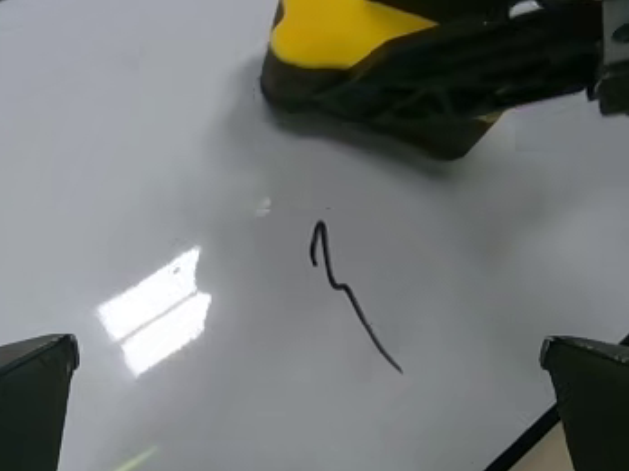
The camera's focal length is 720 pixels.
<question>Find the depth of the spot at pixel (461, 4). Report lengths in millimetres. Digits only.</question>
<answer>209</answer>
<question>Estimate how far from the lens the spot at pixel (380, 26) is. Report lengths in millimetres. Digits only.</question>
<answer>207</answer>
<question>The spot at pixel (380, 26) and the spot at pixel (478, 8): distance? Report lengths in millimetres. Digits only.</question>
<answer>28</answer>
<question>Say the depth of the spot at pixel (478, 8). Report lengths in millimetres. Digits only.</question>
<answer>210</answer>
<question>How far is the spot at pixel (125, 157) from where the picture was taken? Report lengths in millimetres. Digits only.</question>
<answer>207</answer>
